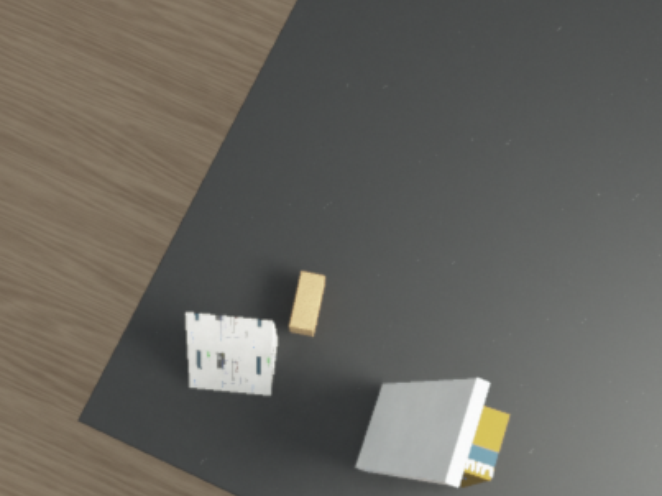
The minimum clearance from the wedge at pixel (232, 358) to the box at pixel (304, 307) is 1.6 cm.
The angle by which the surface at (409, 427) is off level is 71 degrees.
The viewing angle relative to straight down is 15 degrees.
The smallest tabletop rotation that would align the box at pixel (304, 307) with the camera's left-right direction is 78 degrees.
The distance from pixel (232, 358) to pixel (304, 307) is 9.3 cm.
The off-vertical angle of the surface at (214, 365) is 32 degrees.
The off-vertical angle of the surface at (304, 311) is 90 degrees.
